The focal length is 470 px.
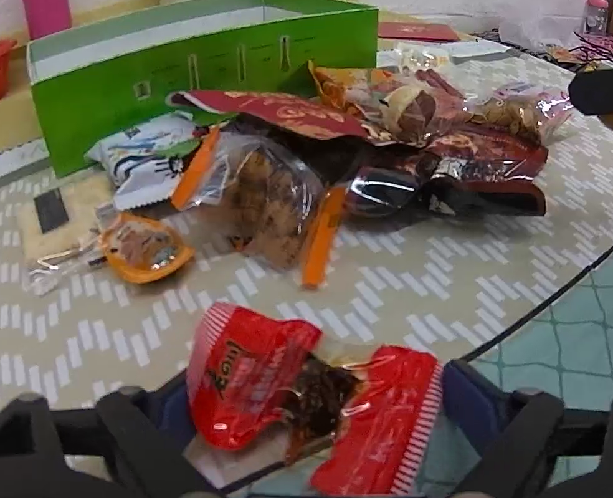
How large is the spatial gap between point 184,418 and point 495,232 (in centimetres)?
17.6

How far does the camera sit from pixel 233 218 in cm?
20.1

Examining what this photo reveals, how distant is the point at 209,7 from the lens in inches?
18.47

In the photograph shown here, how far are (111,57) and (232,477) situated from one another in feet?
0.83

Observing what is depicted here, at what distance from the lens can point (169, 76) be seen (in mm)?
292

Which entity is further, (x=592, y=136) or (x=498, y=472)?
(x=592, y=136)

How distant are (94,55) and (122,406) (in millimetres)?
452

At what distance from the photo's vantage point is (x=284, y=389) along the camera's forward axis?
0.13m

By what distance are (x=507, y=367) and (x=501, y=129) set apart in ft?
0.62

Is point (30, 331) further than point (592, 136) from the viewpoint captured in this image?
No

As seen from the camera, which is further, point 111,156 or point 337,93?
point 337,93

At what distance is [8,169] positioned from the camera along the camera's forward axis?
12.04 inches

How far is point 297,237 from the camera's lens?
0.20 metres

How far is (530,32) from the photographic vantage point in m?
0.80

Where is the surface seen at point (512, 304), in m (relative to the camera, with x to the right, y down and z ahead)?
(0.089, 0.024, 0.188)

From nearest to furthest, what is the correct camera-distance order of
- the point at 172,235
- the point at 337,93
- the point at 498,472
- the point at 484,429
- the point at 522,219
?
the point at 498,472
the point at 484,429
the point at 172,235
the point at 522,219
the point at 337,93

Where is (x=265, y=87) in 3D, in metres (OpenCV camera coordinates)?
(-0.033, -0.123, 0.340)

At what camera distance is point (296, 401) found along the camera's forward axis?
13.0 centimetres

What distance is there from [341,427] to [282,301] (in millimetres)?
79

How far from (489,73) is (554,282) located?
32.1 cm

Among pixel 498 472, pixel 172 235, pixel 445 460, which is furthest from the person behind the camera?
pixel 172 235

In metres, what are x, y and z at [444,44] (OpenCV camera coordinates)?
(0.168, -0.255, 0.520)

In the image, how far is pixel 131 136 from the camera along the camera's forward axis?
0.26 meters
